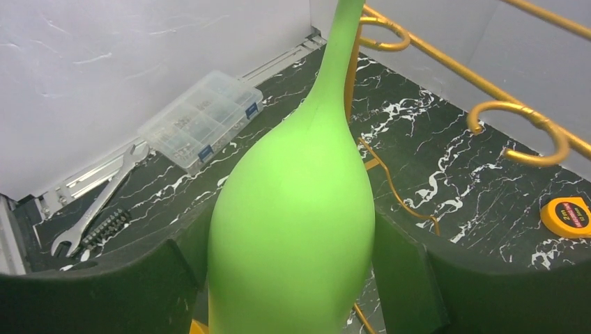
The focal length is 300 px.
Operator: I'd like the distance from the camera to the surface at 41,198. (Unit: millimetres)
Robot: Roughly 544 mm.
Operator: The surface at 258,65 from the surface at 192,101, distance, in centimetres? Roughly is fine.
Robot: Roughly 24 cm.
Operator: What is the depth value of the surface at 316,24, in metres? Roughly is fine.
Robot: Roughly 0.76 m.
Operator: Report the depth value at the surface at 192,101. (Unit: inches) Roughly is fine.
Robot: Roughly 22 in.
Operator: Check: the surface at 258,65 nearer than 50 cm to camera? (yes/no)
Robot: No.
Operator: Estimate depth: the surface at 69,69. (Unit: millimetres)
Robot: Roughly 484 mm.
